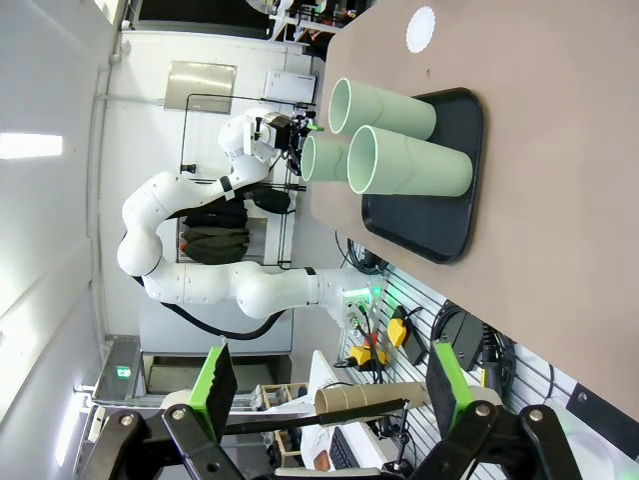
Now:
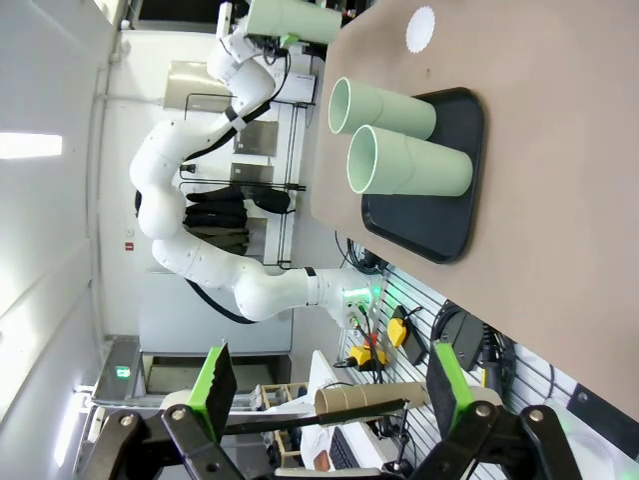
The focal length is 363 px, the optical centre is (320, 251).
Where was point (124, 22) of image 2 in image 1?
[124, 22]
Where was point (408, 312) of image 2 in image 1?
[408, 312]
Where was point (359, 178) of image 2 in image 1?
[360, 179]
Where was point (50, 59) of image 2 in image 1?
[50, 59]
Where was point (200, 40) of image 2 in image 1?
[200, 40]
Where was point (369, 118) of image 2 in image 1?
[370, 118]
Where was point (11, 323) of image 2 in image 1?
[11, 323]
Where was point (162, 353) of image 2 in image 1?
[162, 353]
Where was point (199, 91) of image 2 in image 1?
[199, 91]
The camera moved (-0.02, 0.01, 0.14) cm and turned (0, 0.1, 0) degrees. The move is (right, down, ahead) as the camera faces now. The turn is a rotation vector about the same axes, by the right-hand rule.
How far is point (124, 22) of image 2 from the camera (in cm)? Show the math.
In image 1: (124, 22)
Lens distortion: too large to triangulate
Depth ≈ 349.3 cm
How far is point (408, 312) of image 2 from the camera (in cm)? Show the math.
In image 1: (408, 312)
Lens distortion: small
With the camera's turn undone = (408, 312) rotated by (0, -0.1, 0) degrees = (407, 312)
Parallax in x = 407 - 408 = -1 px, too small to triangulate
Depth ≈ 87.0 cm
